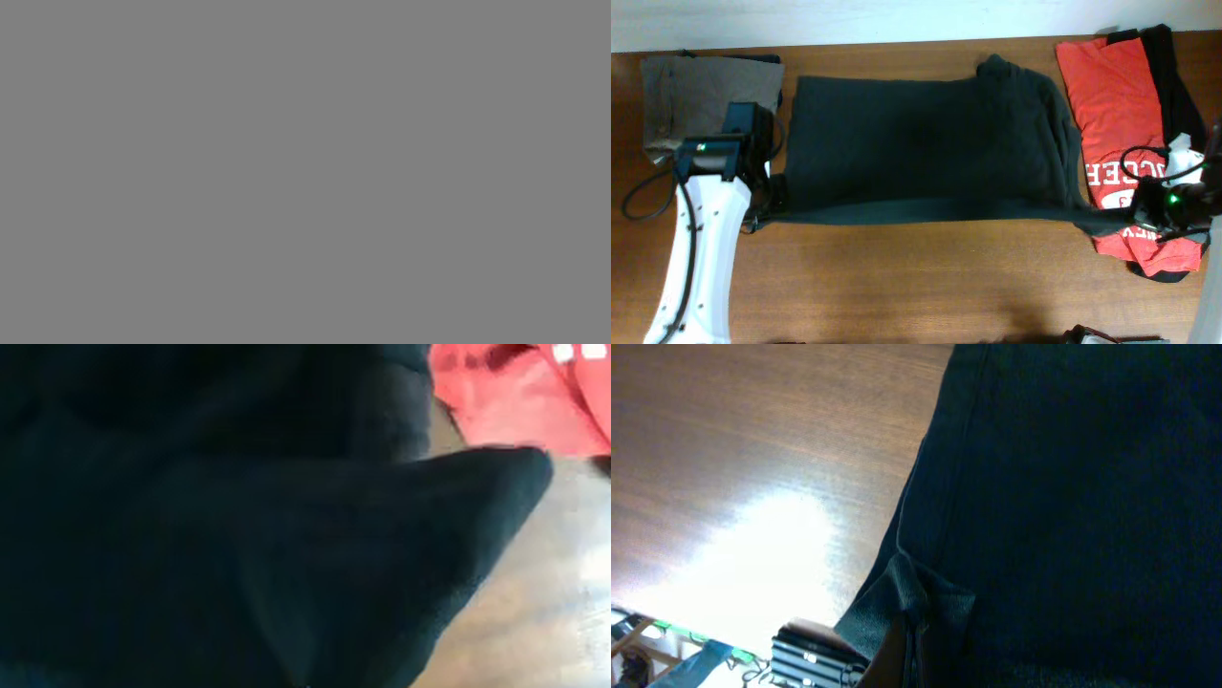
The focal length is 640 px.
### Does the gap between the lens and pixel 493,363 exceed 70 cm?
Nope

### Distance of pixel 441,372 from the lens?
Approx. 29.1 cm

### Could you tell me how far apart pixel 184,366 and pixel 554,438 really are?
Approx. 17.2 cm

### What's the distance from my viewpoint to pixel 530,416?
Approx. 29.0 cm

### Can you tell how far pixel 184,366 is from the camera?
Approx. 28.6 cm

### Does pixel 99,364 fall at a range of less than 50 cm from the camera?
Yep

### What's the z-distance of pixel 99,382 from the camera?
Approx. 29.5 cm

